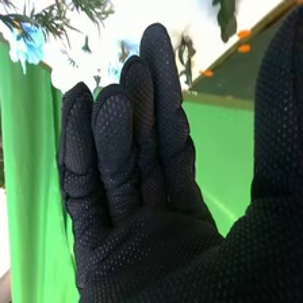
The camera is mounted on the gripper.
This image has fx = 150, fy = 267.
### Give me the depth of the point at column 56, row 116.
Looks like 94.6 centimetres.

